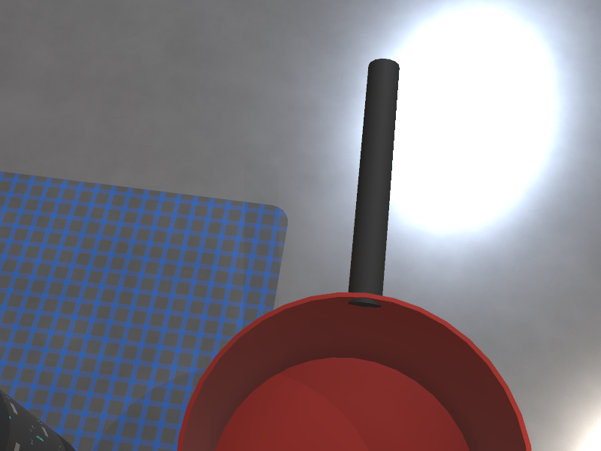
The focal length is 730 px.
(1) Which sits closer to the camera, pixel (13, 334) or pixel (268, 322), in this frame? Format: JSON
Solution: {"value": "pixel (268, 322)"}
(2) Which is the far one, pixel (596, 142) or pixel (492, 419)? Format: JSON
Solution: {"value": "pixel (596, 142)"}
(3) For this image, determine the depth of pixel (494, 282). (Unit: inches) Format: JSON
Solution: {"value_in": 23}
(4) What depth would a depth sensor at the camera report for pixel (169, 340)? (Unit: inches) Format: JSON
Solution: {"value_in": 22}
